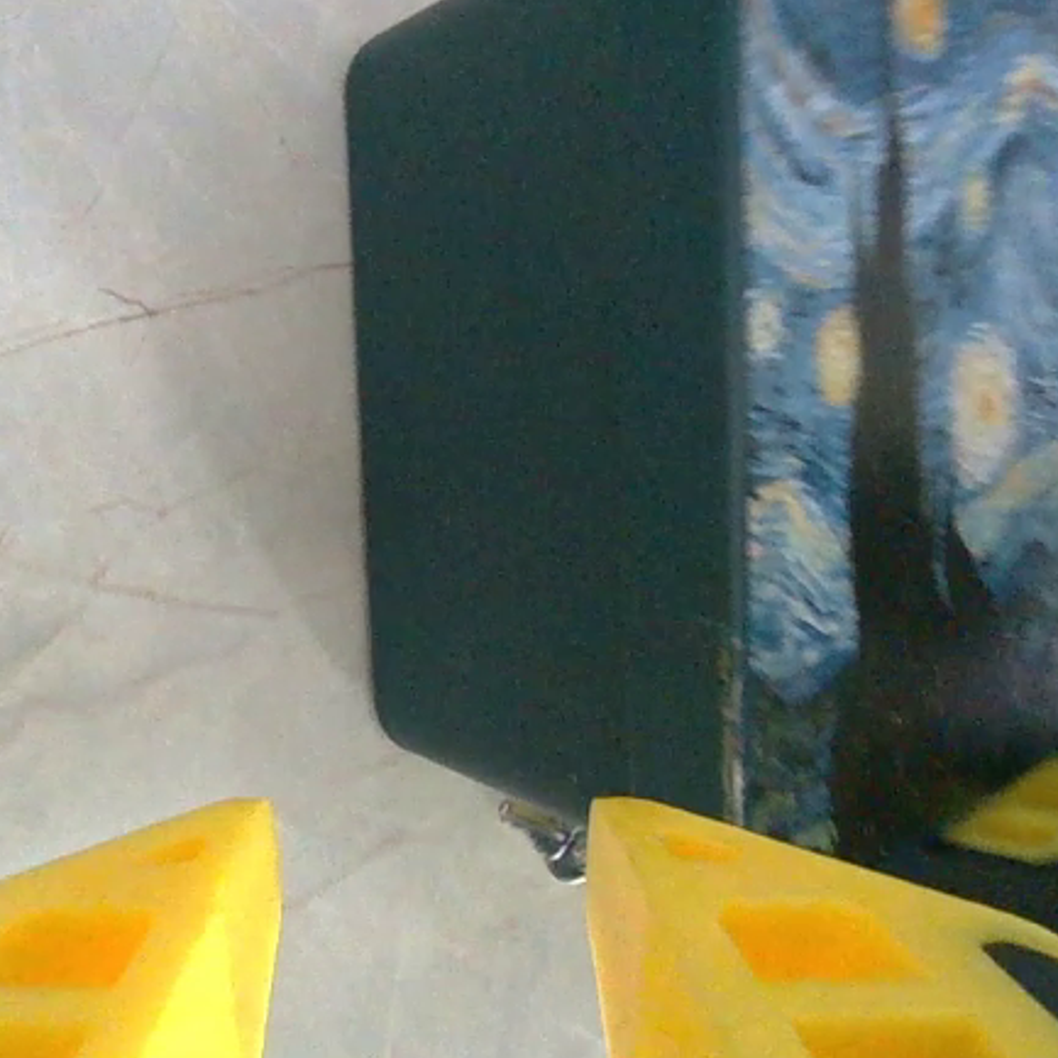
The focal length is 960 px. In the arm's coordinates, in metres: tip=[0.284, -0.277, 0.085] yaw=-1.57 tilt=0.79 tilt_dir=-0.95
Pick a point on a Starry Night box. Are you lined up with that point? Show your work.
Starry Night box: at (538, 387)
Going straight down, the gripper lands at: (153, 715)
Gap right in the picture ~ 0.032 m
Gap up in the picture ~ 0.047 m
Picture right, in the arm's axes = (cos(yaw), sin(yaw)) = (cos(-1.57), sin(-1.57)) = (0.001, -1.000)
Picture up, in the arm's axes = (-sin(yaw), cos(yaw)) = (1.000, 0.001)
Move = gap right * picture right + gap up * picture up = 0.032 * (0.001, -1.000) + 0.047 * (1.000, 0.001) = (0.047, -0.032) m
Goal = tip + move = (0.284, -0.277) + (0.047, -0.032) = (0.331, -0.309) m
Length of the move = sqrt(0.047**2 + (-0.032)**2) = 0.057 m
Lined up (within 0.02 m)? 0.057 >= 0.02, so no
